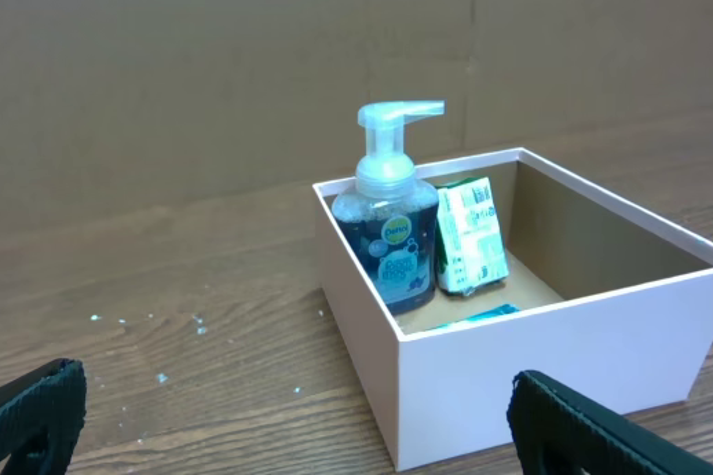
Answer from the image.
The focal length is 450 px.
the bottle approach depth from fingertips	21.8 cm.
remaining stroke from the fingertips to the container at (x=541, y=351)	10.0 cm.
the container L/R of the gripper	Right.
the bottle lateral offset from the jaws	7.3 cm right.
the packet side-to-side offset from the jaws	14.1 cm right.
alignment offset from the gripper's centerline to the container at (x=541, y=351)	12.2 cm right, 7.9 cm down.
